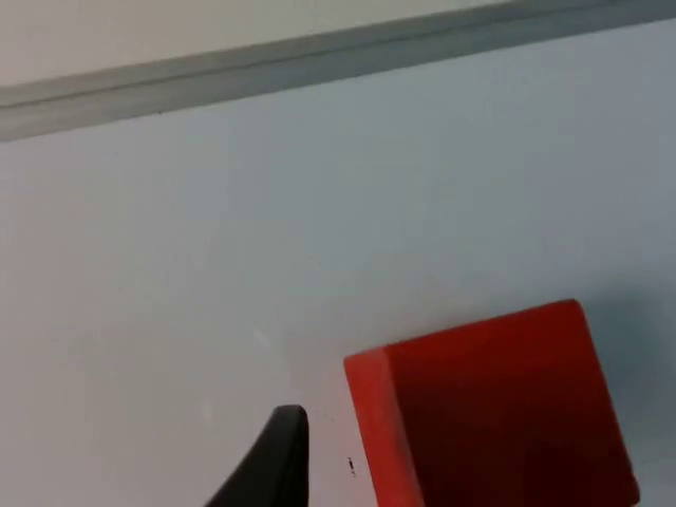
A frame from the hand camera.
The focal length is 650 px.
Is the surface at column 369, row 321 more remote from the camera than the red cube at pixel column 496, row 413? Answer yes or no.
Yes.
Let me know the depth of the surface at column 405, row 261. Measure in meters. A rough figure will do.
0.22 m.
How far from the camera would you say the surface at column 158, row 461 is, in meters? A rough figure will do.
0.19 m.
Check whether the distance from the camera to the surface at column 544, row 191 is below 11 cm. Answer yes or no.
No.
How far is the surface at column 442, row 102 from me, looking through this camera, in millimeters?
232 mm.
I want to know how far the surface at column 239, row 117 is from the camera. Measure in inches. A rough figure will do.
9 in.
